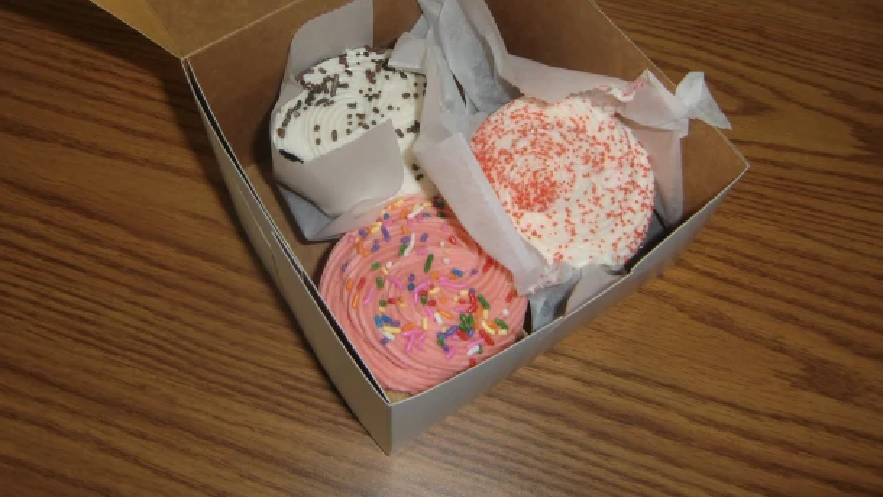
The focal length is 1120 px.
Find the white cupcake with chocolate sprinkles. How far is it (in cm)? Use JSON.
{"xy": [353, 110], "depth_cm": 47.5}
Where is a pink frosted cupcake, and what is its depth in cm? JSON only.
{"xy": [420, 296], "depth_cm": 41.5}
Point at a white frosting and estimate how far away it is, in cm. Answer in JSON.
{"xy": [569, 178], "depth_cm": 43.5}
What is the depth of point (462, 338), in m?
0.41
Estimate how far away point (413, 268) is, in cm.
42.4
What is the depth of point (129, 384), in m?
0.43
